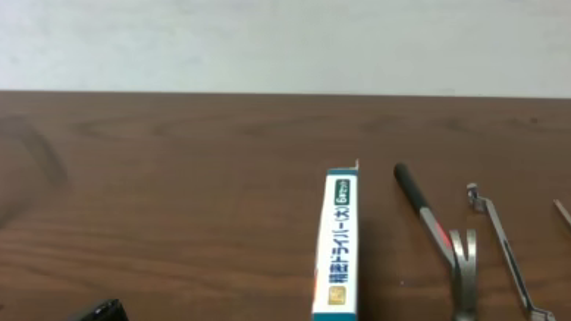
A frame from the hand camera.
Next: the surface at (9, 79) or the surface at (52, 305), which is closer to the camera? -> the surface at (52, 305)
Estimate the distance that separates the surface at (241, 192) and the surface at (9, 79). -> 42.7cm
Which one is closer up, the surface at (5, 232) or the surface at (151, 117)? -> the surface at (5, 232)
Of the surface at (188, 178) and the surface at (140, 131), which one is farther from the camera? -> the surface at (140, 131)
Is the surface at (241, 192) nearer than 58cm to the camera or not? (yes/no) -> yes
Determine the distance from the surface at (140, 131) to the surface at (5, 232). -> 18.1cm
